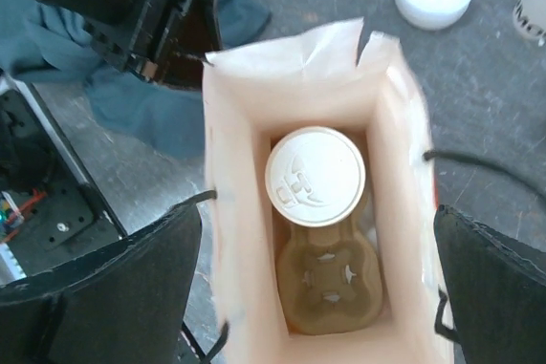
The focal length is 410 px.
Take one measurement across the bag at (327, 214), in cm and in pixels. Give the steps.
Actual size ≈ 12.5 cm
Opposite edges: (213, 227), (434, 203)
Size in pixels = √((434 − 213)² + (227 − 203)²) = 222 px
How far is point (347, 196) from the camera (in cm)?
36.3
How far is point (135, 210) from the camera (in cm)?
49.0
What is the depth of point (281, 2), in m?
0.524
